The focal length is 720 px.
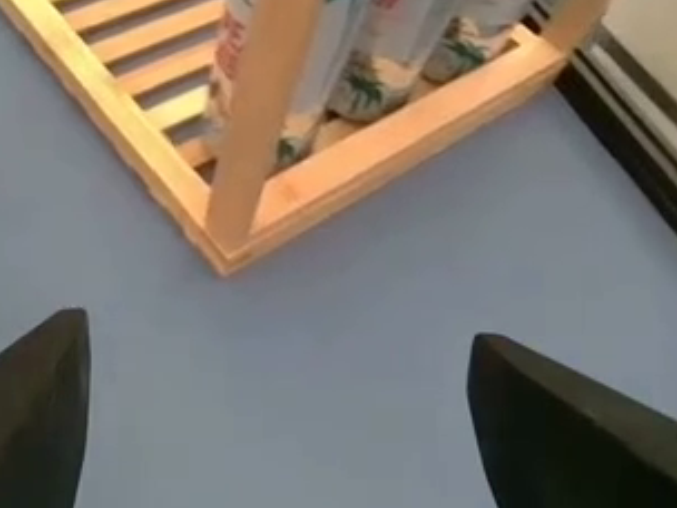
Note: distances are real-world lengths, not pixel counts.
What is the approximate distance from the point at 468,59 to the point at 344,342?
0.594 feet

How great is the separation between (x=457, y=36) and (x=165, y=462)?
26.7cm

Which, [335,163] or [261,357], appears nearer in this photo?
[261,357]

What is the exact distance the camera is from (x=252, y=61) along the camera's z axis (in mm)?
228

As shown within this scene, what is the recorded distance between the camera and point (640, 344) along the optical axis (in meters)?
0.37

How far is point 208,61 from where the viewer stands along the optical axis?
1.266 ft

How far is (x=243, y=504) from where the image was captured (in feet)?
0.89

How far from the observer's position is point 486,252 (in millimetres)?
373

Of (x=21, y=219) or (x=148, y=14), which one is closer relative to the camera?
(x=21, y=219)

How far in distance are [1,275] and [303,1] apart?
0.588 feet

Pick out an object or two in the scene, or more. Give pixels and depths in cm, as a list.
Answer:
- shelf (404, 38): 34.6 cm

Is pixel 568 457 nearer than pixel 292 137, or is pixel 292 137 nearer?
pixel 568 457

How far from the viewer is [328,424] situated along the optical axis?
29.9 cm

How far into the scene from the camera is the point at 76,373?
7.9cm

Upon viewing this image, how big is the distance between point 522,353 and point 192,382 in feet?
0.68

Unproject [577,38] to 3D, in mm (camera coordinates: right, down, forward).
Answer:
(132, -121, 427)

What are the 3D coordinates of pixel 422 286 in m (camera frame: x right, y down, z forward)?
(0.038, 0.015, 0.351)

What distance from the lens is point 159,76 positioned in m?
0.37
